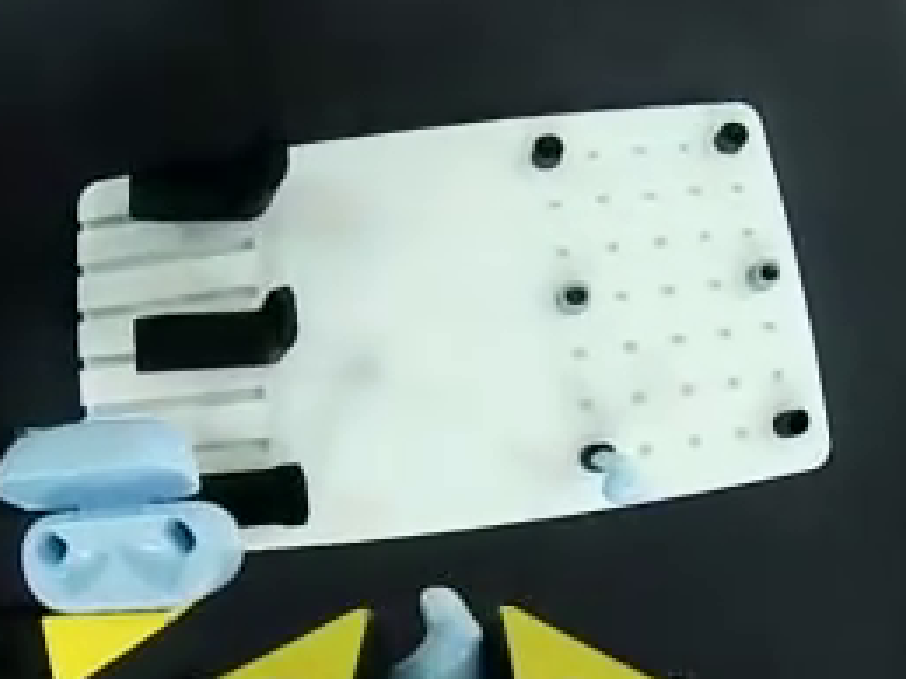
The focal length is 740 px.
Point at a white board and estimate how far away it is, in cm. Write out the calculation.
Location: (442, 393)
Opposite edges: (419, 131), (470, 527)
Size in pixels = sqrt((470 - 419)^2 + (527 - 131)^2) = 399 px
Physical size ≈ 15.6 cm
Depth = focal length * physical size / size in pixels = 740 * 15.6 / 399 = 28.9 cm
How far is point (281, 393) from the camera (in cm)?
27.4
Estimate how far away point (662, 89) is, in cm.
30.2
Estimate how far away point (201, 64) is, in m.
0.30
